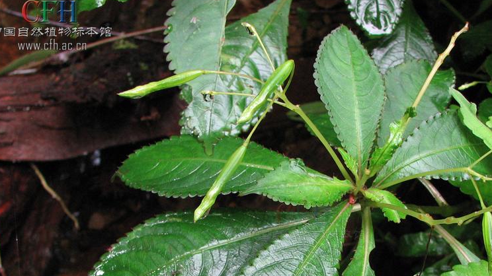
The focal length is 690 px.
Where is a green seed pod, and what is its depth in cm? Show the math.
Position in the image: (162, 84)
Endpoints: (119, 95), (205, 71)
Apparent size = sqrt((205 - 119)^2 + (95 - 71)^2) = 89 px
True size ≈ 3.7 cm
Depth = focal length * true size / apparent size = 690 * 3.7 / 89 = 28.7 cm
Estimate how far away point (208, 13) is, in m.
0.379
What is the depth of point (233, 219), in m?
0.357
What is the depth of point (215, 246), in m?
0.348
